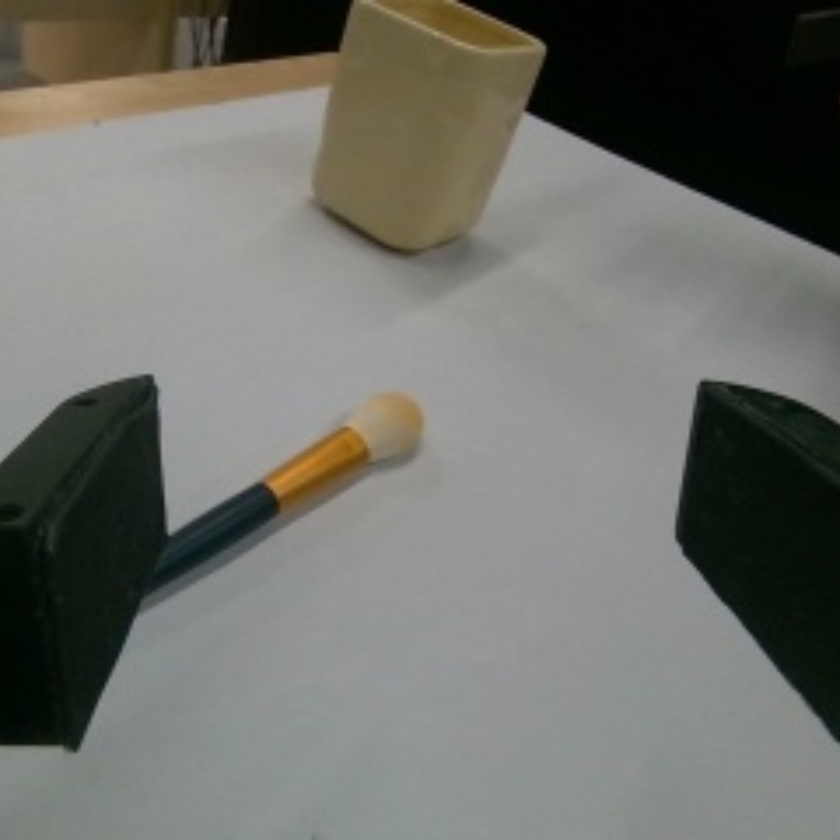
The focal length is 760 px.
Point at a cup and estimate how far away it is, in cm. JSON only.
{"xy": [435, 64], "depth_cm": 35.4}
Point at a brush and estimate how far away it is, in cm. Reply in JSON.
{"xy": [379, 432], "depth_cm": 27.8}
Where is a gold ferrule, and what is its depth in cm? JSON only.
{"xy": [337, 453], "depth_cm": 26.7}
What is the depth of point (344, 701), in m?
0.21
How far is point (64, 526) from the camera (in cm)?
6.9
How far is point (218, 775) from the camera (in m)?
0.19
